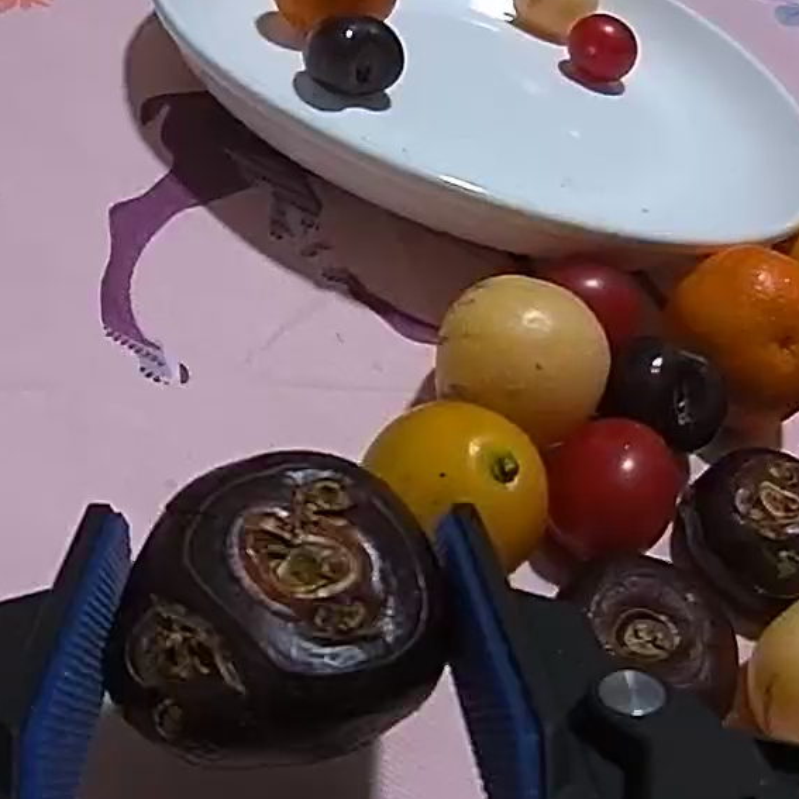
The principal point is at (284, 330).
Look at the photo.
**What would the coordinates of the dark plum be in the camera's reference frame (x right, y down, z forward), in metres?**
(0.025, -0.083, 0.267)

